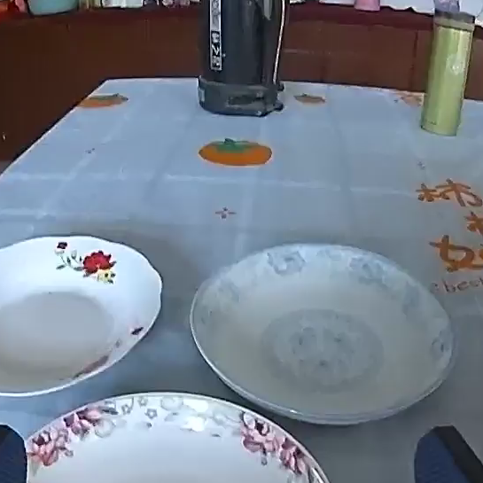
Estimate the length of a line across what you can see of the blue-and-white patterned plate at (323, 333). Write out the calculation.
True size ≈ 17.2 cm
Edge pixels: (192, 334), (452, 334)
Size in pixels = 452 - 192 = 260 px
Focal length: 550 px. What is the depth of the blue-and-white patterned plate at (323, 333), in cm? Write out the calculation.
Distance from the camera = focal length × true size / size in pixels = 550 × 17.2 / 260 = 36.4 cm
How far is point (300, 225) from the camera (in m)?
0.51
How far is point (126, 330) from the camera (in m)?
0.37
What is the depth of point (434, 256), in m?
0.46
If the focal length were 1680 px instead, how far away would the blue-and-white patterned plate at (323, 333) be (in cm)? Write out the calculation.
Distance from the camera = focal length × true size / size in pixels = 1680 × 17.2 / 260 = 111.1 cm
